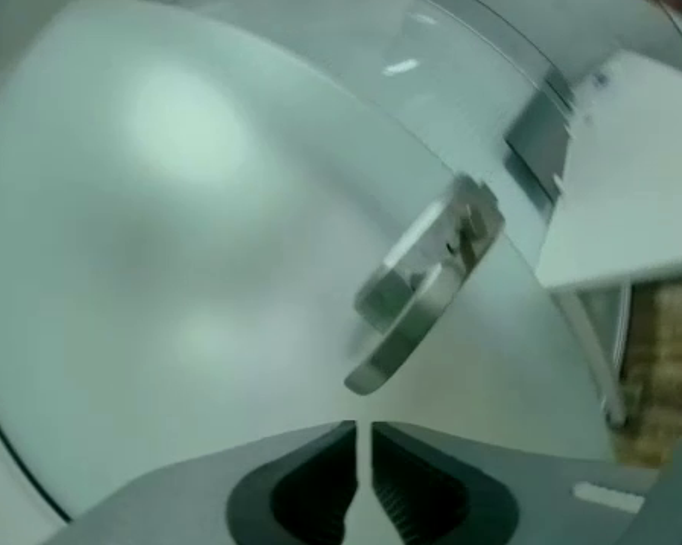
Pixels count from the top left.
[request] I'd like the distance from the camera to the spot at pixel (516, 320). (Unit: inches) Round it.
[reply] 15
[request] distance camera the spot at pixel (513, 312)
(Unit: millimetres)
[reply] 392
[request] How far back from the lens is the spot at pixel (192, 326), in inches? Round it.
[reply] 11
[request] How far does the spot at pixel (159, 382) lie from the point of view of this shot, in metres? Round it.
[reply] 0.25
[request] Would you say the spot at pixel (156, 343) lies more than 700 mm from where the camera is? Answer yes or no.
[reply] No.
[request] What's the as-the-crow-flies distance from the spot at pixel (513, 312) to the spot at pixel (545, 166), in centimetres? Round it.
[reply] 45
